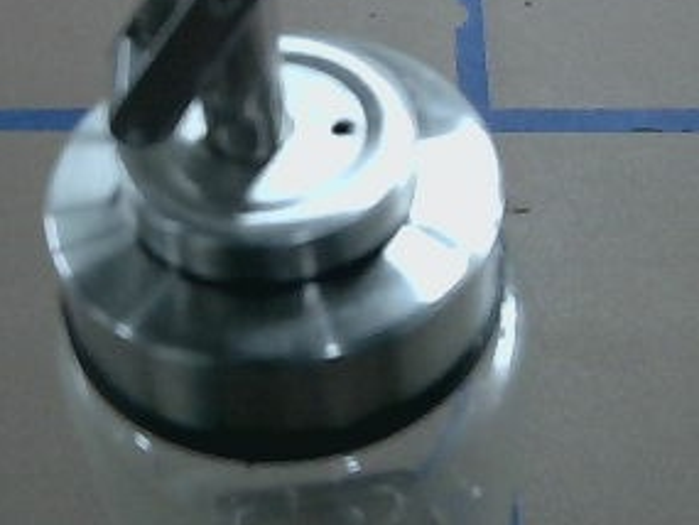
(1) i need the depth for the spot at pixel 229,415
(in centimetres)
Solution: It's about 12.2 centimetres away.
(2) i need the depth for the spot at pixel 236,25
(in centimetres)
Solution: It's about 10.4 centimetres away.
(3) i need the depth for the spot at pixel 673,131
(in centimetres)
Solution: It's about 35.7 centimetres away.
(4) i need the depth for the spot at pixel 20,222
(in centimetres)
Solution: It's about 34.0 centimetres away.
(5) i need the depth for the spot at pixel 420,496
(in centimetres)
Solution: It's about 15.1 centimetres away.
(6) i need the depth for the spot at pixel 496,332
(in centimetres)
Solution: It's about 13.6 centimetres away.
